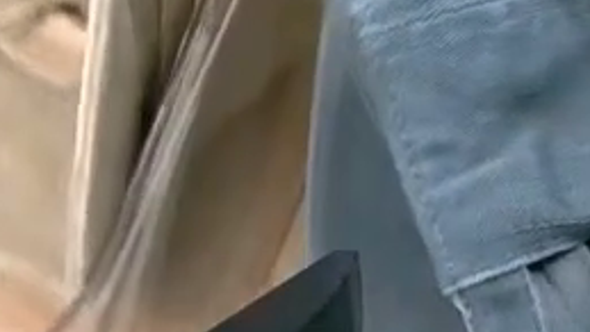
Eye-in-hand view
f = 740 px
How much more distant than the surface at (265, 160) is the surface at (1, 230)?
5.3 centimeters
Estimate how far from the lens the surface at (525, 71) is.
16.3 centimeters
Would you say the surface at (529, 226) or the surface at (197, 103) is farther from the camera?
the surface at (197, 103)
Please tell me the depth of the surface at (490, 296) as seen from the camera.
15.5 centimeters
What depth would a depth sensor at the camera report for the surface at (472, 280)?
15.6 centimeters
